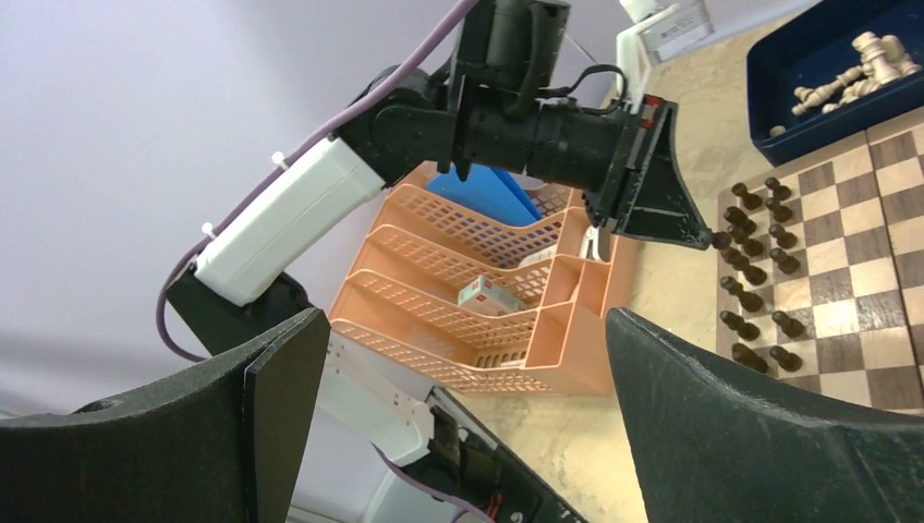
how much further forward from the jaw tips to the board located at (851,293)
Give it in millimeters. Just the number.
137
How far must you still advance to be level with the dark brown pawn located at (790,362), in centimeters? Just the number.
9.7
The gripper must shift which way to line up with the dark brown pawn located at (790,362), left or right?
right
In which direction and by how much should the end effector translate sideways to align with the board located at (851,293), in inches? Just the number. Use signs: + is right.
12.1
